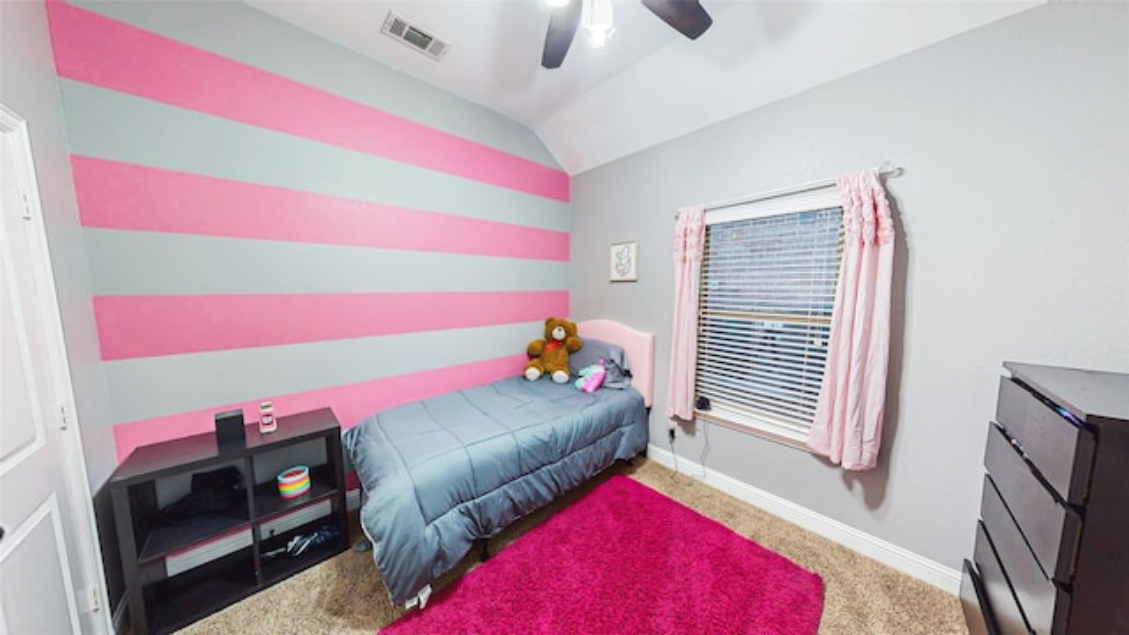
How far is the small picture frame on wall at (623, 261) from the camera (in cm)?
283.2
